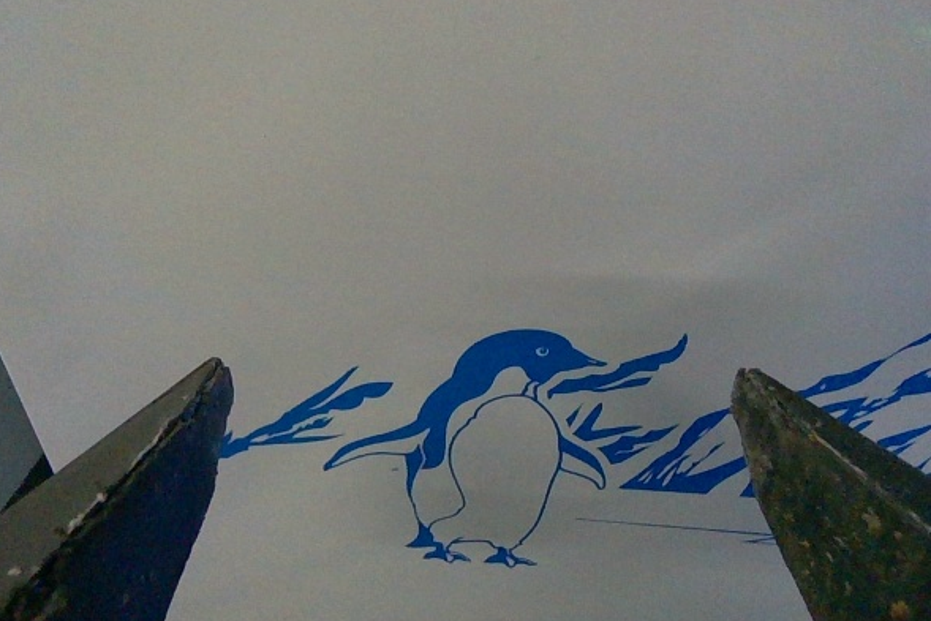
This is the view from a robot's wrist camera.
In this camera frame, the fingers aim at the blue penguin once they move down.
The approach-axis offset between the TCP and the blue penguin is 0.091 m.
